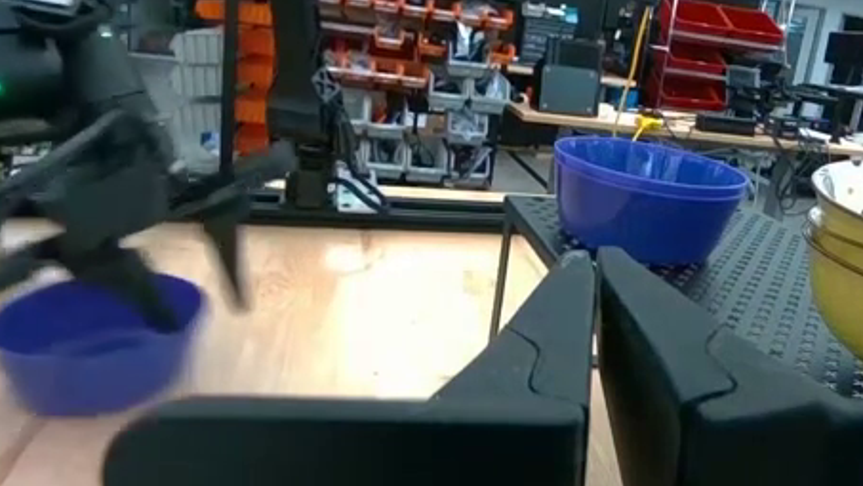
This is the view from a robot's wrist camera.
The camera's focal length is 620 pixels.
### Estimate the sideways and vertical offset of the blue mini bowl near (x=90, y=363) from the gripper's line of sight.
26.2 cm left and 17.3 cm down

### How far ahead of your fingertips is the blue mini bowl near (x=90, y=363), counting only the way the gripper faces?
approx. 19.4 cm

